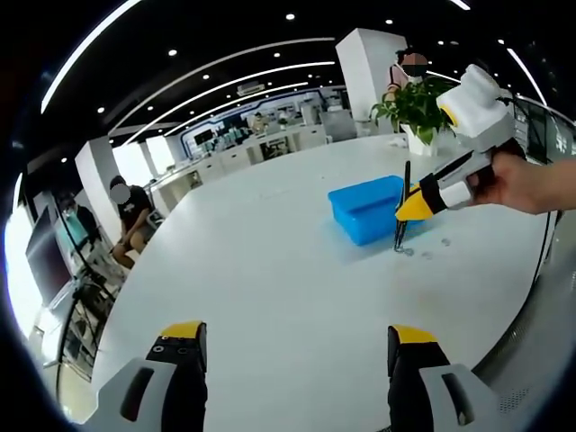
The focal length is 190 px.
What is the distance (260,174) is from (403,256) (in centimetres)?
70.6

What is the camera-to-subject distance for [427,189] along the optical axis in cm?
16.1

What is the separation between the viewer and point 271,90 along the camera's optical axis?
4.151m

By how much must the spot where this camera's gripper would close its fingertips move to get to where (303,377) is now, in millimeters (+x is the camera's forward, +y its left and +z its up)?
(42, -2, -93)

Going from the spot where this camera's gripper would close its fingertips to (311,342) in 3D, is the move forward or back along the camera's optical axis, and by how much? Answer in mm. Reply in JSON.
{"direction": "forward", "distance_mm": 76}

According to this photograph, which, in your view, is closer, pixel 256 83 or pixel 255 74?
pixel 255 74

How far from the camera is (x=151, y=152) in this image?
12.321 ft

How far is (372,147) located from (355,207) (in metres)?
0.606

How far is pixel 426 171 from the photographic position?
478 mm

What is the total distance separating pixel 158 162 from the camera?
4.055 meters

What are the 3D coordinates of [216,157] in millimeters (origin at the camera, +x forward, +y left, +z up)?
(2226, 1097, 1015)

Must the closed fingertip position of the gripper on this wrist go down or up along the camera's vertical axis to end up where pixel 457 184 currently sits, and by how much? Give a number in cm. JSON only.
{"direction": "up", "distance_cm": 10.3}

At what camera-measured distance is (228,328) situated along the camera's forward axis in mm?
227

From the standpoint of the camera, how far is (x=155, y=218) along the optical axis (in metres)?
1.476

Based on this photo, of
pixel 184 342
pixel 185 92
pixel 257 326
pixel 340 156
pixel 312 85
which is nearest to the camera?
pixel 184 342

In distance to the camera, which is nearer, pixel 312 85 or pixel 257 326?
pixel 257 326

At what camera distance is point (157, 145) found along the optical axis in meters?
3.959

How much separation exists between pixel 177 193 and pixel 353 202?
10.414 feet

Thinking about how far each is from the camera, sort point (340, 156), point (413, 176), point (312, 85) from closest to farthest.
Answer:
1. point (413, 176)
2. point (340, 156)
3. point (312, 85)

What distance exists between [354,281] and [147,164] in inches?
224.00

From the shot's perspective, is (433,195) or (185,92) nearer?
(433,195)

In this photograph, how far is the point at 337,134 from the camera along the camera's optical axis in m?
2.242

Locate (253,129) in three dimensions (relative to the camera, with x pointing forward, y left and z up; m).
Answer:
(4.384, 1.197, 2.742)

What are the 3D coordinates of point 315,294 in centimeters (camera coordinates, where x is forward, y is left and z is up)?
(24.6, -2.2, -8.3)

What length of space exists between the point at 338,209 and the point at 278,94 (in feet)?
18.318

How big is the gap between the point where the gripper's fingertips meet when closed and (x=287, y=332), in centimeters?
11.3

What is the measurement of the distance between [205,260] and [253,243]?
0.373 ft
